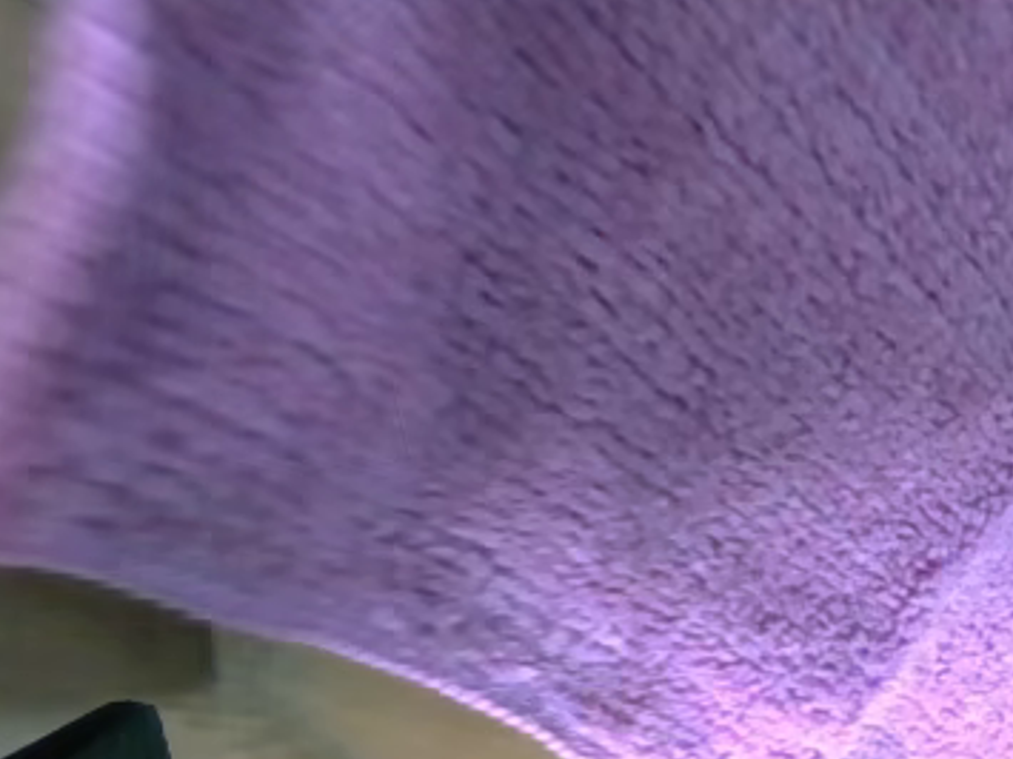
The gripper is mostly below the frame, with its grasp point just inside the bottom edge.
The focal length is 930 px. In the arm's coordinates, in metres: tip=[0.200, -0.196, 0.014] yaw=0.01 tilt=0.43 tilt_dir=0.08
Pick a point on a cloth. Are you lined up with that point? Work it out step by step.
Cloth: at (743, 329)
Going straight down, the gripper lands at: (501, 632)
Error right in the image: about 0.033 m
Error up in the image: about 0.035 m
Image right, in the arm's axes = (cos(yaw), sin(yaw)) = (cos(0.01), sin(0.01)) = (1.000, 0.010)
Image up, in the arm's axes = (-sin(yaw), cos(yaw)) = (-0.010, 1.000)
Move = error right * image right + error up * image up = 0.033 * (1.000, 0.010) + 0.035 * (-0.010, 1.000) = (0.033, 0.035) m
New position = tip + move = (0.200, -0.196) + (0.033, 0.035) = (0.233, -0.161) m
Length of the move = sqrt(0.033^2 + 0.035^2) = 0.048 m
Lined up (within 0.02 m)? 0.048 >= 0.02, so no
